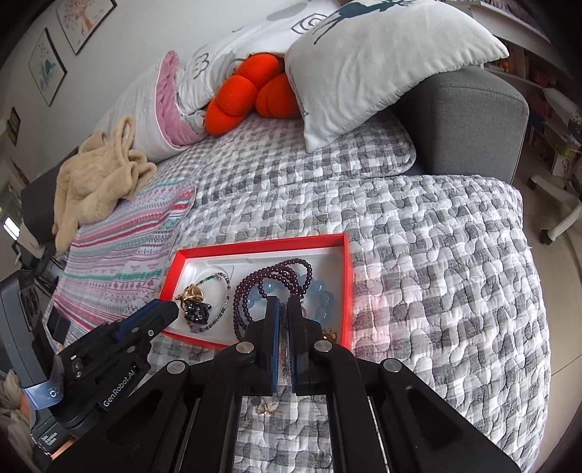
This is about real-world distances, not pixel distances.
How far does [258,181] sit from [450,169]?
32.4 cm

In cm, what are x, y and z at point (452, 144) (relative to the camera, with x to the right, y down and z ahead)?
(23.3, -14.0, 22.1)

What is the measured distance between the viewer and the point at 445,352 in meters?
0.130

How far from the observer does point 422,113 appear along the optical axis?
0.234m

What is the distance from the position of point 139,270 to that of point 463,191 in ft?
1.930

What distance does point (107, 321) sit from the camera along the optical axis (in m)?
0.369

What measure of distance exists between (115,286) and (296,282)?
493mm

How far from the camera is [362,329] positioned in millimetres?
171

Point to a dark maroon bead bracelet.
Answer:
(276, 276)

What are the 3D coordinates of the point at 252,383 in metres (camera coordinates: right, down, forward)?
(-0.011, 0.048, 0.066)

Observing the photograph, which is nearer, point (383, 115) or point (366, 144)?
point (366, 144)

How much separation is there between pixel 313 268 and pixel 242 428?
0.160 m

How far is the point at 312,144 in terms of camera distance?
36.7cm

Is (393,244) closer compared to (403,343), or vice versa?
(403,343)

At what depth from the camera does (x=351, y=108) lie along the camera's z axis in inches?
11.16

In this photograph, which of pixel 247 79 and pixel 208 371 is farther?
pixel 247 79

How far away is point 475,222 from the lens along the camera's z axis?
0.177 metres

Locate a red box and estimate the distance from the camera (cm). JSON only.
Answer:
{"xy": [349, 284], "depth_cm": 14.6}

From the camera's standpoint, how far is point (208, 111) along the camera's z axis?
583 millimetres
